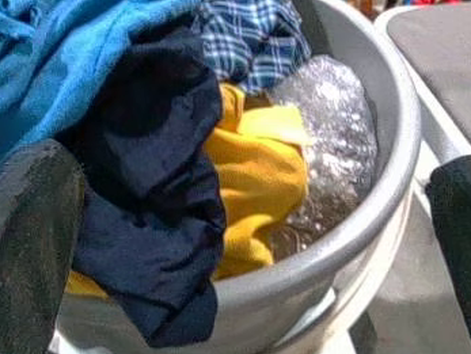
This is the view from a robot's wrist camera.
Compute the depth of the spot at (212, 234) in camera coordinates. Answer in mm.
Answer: 254 mm
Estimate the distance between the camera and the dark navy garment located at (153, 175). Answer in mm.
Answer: 242 mm
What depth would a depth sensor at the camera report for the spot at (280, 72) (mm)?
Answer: 352 mm
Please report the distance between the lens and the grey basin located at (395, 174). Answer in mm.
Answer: 323 mm
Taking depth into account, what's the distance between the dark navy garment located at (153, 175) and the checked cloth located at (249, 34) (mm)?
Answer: 138 mm
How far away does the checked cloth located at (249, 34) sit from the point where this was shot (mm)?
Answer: 339 mm
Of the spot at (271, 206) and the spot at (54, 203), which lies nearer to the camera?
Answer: the spot at (54, 203)
